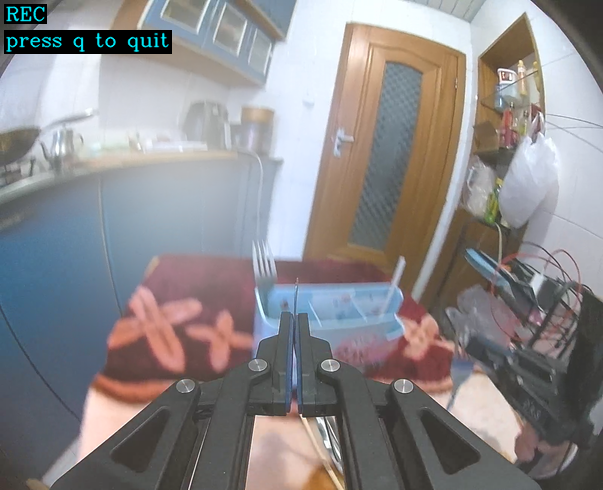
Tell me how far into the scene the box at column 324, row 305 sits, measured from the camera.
Approx. 27.9 cm.
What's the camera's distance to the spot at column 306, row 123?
Approx. 134.4 cm.
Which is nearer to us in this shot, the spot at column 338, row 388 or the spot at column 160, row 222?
The spot at column 338, row 388.
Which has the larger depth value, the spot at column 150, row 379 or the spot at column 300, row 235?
The spot at column 300, row 235.
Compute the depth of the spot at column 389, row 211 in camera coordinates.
Approx. 137.6 cm.
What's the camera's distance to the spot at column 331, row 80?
Approx. 117.9 cm.
